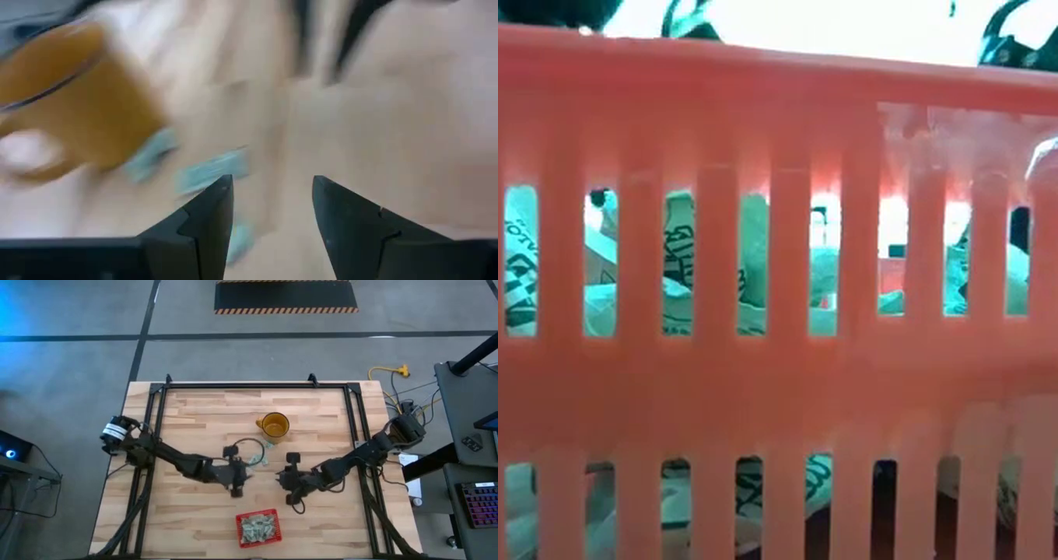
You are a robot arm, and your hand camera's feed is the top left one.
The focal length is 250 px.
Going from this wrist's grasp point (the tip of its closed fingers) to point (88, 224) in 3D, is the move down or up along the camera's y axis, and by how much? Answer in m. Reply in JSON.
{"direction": "down", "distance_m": 0.050}

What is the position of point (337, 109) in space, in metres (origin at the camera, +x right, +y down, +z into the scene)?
(0.077, -0.029, 0.224)

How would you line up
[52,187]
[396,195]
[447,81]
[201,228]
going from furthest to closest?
[52,187]
[447,81]
[396,195]
[201,228]

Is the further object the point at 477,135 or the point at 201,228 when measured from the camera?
the point at 477,135

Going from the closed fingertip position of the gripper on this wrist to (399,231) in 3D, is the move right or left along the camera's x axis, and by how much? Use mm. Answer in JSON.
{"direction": "right", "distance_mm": 26}

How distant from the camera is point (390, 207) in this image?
168 millimetres

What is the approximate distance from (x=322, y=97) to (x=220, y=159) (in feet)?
0.366

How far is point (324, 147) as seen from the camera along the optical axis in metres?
0.205

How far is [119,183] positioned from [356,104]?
0.224 m

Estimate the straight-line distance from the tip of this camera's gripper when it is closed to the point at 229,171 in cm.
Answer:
9.8

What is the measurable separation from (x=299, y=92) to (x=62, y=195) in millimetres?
243

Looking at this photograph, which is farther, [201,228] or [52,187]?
[52,187]

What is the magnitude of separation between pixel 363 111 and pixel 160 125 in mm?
195

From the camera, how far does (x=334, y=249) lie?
8.4cm

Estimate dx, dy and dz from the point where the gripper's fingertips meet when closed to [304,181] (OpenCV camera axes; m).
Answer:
(0.030, 0.011, 0.082)

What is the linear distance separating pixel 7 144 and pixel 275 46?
0.336 meters

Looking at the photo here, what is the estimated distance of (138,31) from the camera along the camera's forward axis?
15.50 inches

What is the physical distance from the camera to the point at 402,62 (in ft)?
0.792

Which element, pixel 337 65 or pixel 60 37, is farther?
pixel 60 37

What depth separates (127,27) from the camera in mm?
412

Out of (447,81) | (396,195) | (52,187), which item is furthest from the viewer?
(52,187)

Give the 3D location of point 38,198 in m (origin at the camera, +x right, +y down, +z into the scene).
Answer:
(-0.200, 0.053, 0.235)

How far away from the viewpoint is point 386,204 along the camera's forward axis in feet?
0.555

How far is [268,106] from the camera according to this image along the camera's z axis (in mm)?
244

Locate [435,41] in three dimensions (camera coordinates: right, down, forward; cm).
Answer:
(18.4, -10.0, 24.9)

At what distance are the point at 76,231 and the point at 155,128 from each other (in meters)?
0.111

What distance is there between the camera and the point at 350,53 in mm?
167
